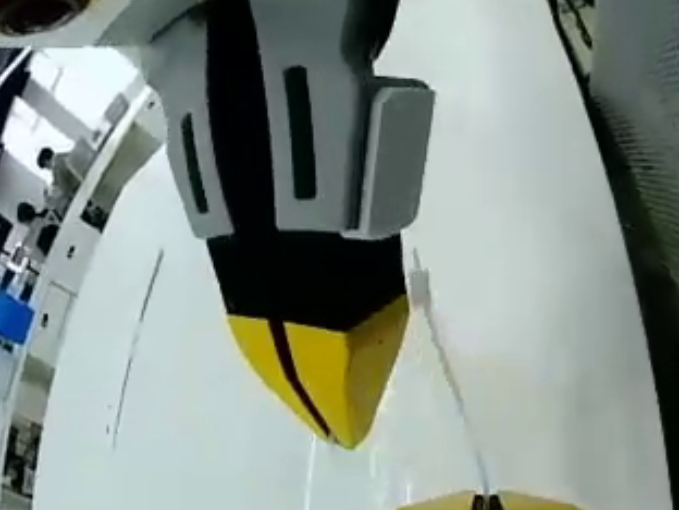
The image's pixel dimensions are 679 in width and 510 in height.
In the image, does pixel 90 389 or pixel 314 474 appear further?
pixel 90 389

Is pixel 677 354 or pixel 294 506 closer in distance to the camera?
pixel 677 354

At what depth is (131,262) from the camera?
2.532 ft

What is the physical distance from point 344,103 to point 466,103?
28.5 centimetres

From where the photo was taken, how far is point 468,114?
324 mm

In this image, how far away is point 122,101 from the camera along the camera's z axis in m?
4.916

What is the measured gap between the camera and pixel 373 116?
0.270ft

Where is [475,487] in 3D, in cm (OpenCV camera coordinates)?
(5.7, 10.6, 18.4)

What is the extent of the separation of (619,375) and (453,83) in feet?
0.920

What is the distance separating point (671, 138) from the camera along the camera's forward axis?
0.167 metres

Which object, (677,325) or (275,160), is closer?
(275,160)

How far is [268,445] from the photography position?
295 millimetres

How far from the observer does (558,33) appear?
1.020ft

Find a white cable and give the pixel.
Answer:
[447,375]

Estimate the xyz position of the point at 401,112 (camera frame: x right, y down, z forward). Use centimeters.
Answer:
(1.1, -2.7, 8.5)

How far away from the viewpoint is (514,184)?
0.852ft

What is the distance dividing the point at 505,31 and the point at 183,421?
45.2 centimetres

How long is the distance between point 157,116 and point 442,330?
11.043ft
